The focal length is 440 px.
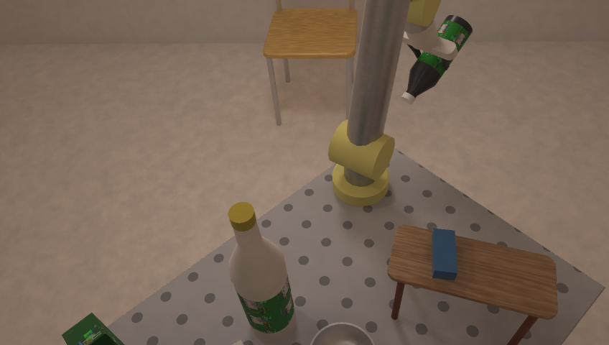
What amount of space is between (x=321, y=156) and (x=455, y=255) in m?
1.65

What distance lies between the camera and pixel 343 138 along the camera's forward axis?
80.1 cm

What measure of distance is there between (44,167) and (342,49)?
1.66 meters

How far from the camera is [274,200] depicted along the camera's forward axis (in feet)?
6.77

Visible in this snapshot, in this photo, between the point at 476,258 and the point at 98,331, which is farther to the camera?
the point at 476,258

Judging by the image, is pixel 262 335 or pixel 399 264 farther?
pixel 262 335

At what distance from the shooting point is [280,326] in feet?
2.19

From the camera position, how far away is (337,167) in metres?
0.90

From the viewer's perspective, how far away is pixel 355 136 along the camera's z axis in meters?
0.78

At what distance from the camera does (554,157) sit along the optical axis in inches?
83.40

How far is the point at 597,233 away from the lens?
6.008 ft

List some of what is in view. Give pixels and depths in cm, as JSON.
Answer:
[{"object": "block", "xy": [444, 254], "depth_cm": 60.6}, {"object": "bottle", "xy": [433, 64], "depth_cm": 96.1}]

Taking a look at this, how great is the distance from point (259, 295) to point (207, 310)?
21.3 centimetres

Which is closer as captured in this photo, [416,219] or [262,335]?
[262,335]

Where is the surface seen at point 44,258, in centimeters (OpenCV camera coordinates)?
(-114.5, 37.8, 194.3)

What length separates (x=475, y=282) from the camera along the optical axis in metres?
0.60

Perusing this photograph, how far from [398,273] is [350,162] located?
25.0 cm

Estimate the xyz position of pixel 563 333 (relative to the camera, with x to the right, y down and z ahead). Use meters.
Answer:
(0.401, 0.249, 0.683)
